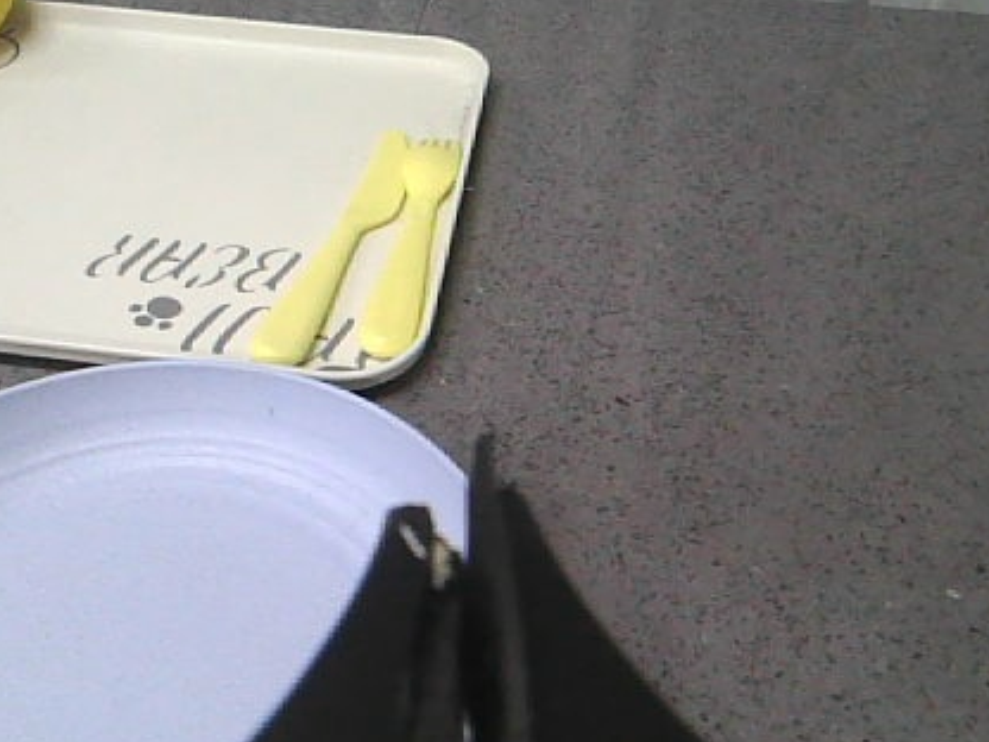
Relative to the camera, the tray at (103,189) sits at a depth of 52 centimeters.
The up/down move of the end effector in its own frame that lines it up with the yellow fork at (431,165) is 7 centimeters down.
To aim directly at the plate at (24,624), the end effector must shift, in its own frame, down.
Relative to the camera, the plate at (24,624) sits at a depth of 35 centimeters.
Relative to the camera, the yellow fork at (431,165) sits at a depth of 53 centimeters.
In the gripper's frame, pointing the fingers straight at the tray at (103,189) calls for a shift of 15 centimeters left and 8 centimeters down.
